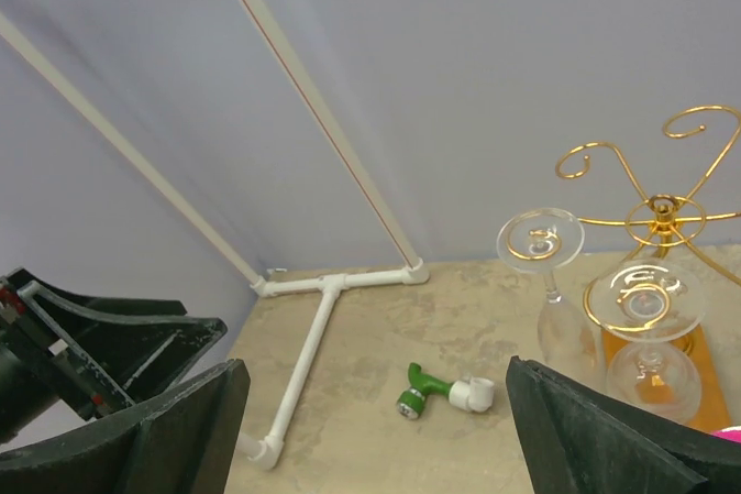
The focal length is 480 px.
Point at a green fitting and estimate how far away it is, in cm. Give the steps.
Location: (428, 384)
Edge pixels: (407, 417), (431, 377)
Apparent span = √((431 - 407)² + (417 - 377)²) = 47 px
Actual span ≈ 7.0 cm
Distance from the camera = focal length · actual span / apparent span = 480 · 7.0 / 47 = 71.5 cm
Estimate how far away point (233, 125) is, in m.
0.82
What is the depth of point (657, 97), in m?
0.57
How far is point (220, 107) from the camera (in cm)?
80.0
